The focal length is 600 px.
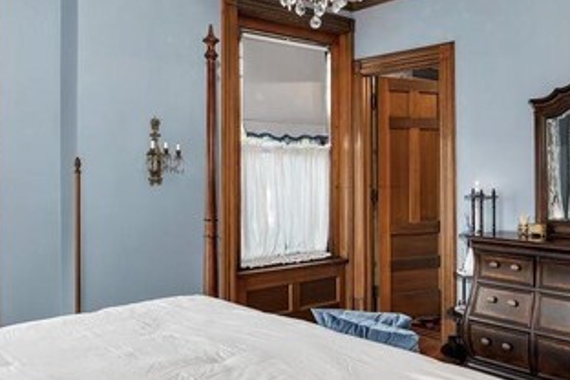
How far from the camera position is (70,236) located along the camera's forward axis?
11.6 ft

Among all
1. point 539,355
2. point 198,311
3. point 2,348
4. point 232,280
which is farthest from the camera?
point 232,280

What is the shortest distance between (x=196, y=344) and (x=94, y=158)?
1781 mm

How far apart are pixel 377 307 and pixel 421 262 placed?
0.57 metres

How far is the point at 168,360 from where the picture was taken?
1.91 m

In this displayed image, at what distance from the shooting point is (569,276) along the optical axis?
3.21m

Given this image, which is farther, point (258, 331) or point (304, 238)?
point (304, 238)

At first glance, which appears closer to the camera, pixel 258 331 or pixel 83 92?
pixel 258 331

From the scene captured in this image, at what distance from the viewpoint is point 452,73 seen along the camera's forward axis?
4.24 m

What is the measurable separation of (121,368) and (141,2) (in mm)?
2548

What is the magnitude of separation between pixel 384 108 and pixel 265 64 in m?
1.06

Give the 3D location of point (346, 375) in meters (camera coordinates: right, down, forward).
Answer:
(0.18, 0.55, 1.79)

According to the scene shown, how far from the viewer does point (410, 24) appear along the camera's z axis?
4505 mm

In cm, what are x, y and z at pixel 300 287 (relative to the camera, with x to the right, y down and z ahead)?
(12, 73, 454)

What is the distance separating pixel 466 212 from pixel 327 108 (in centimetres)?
140

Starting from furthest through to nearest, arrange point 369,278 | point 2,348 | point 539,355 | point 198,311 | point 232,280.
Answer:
point 369,278
point 232,280
point 539,355
point 198,311
point 2,348

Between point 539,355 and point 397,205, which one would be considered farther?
point 397,205

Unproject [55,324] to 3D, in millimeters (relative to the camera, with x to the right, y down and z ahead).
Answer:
(-897, 524, 2354)

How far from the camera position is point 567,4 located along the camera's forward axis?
3.61 meters

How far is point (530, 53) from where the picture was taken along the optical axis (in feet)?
12.5

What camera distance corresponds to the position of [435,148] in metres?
5.17

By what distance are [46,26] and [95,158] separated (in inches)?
33.5

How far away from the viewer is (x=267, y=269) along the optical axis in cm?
433
